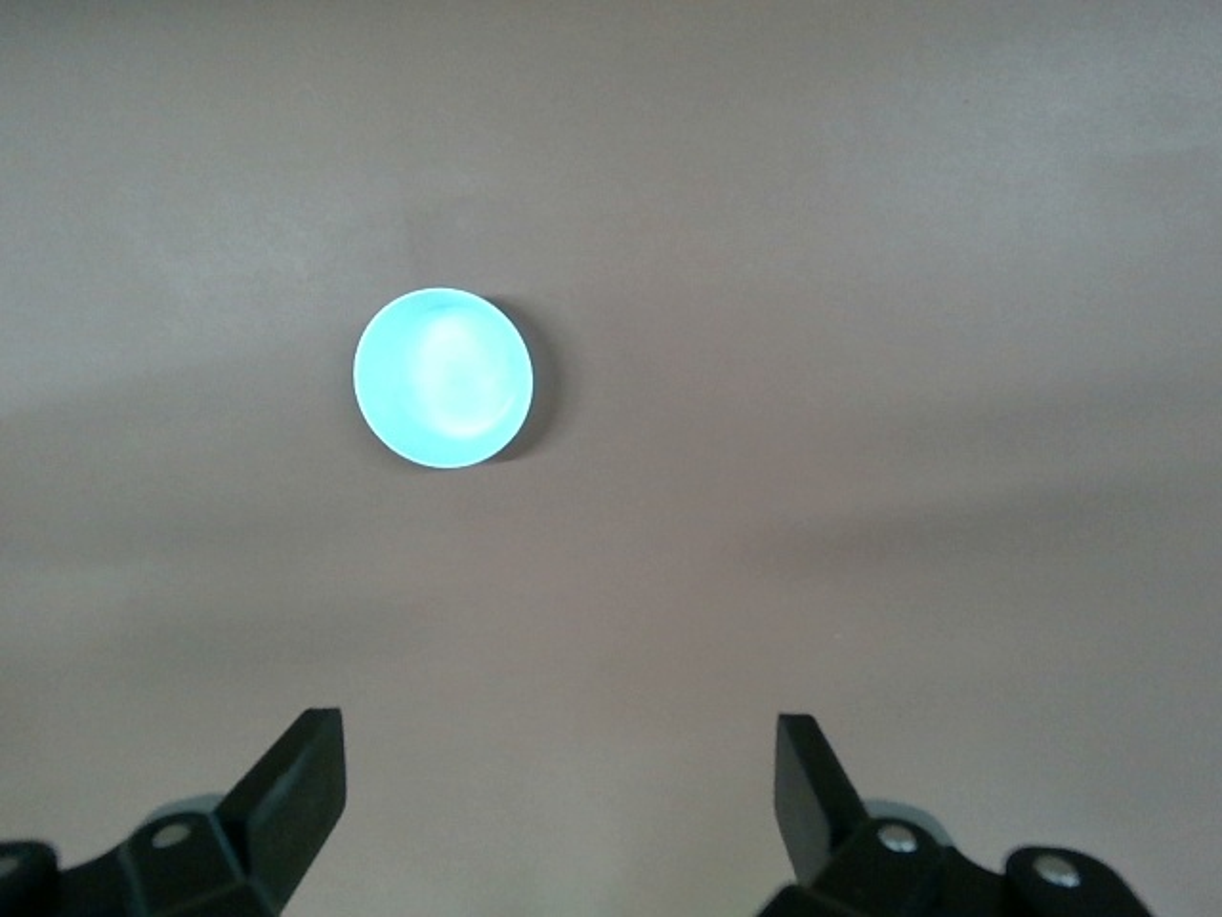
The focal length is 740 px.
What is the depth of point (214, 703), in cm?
59.4
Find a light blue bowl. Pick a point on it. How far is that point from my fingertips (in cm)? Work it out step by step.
Where the fingertips would meet: pixel (567, 730), depth: about 16.4 cm
Light blue bowl: pixel (443, 377), depth: about 52.9 cm
Forward = object depth - fingertip depth = 52.9 - 16.4 = 36.5 cm
Right of the fingertips: about -11.2 cm
Down from the fingertips: about -12.0 cm
Straight-line distance = sqrt(forward^2 + right^2 + down^2) = sqrt(36.5^2 + (-11.2)^2 + (-12.0)^2) = 40.0 cm
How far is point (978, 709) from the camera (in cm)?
57.3
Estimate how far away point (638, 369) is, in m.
0.528
